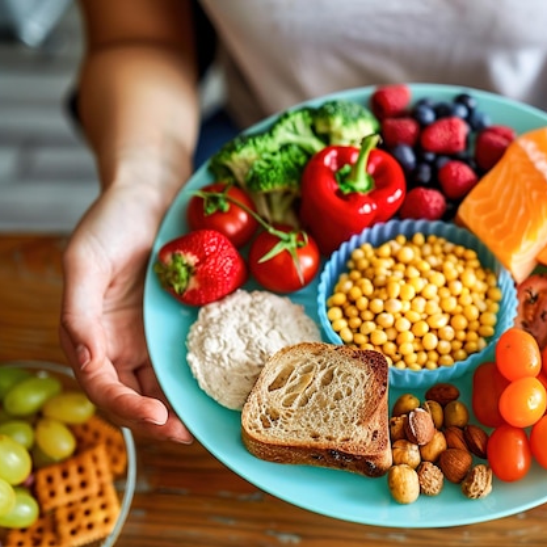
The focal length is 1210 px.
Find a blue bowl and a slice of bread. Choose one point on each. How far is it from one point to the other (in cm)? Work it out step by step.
Blue bowl: pixel (409, 230), depth ≈ 70.3 cm
Slice of bread: pixel (322, 409), depth ≈ 61.7 cm
Offset across the image ≈ 10.5 cm
Depth offset = 70.3 − 61.7 = 8.6 cm
Distance = √(offset across the image² + depth offset²) = √(10.5² + 8.6²) = 13.6 cm
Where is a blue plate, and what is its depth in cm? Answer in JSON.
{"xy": [377, 493], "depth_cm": 60.5}
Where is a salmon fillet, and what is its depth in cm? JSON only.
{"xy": [531, 196], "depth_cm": 67.1}
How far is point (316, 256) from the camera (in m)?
0.682
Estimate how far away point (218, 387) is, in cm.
63.0
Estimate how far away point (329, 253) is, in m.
0.701
